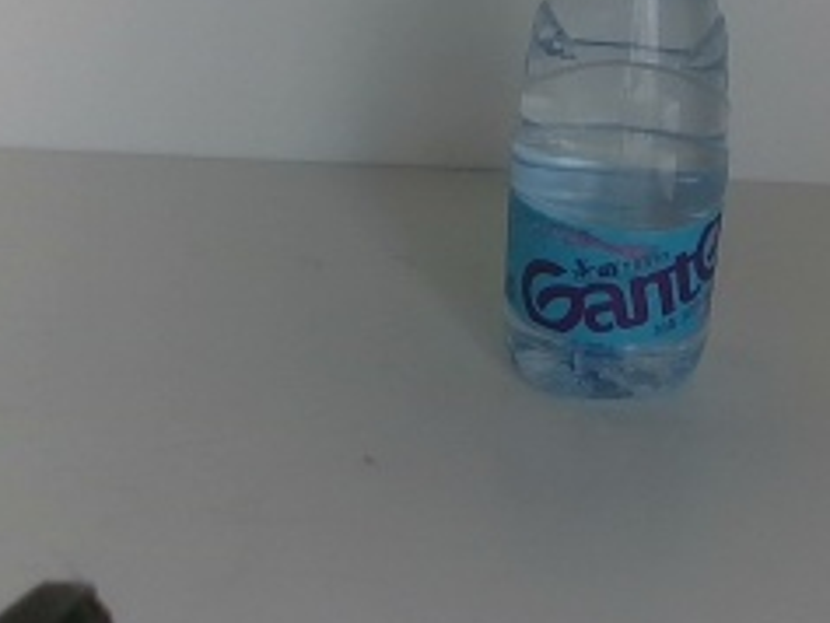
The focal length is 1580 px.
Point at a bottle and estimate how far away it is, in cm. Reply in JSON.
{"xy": [625, 78], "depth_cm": 46.9}
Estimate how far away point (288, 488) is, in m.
0.451
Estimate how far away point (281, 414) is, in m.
0.487
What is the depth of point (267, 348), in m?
0.521
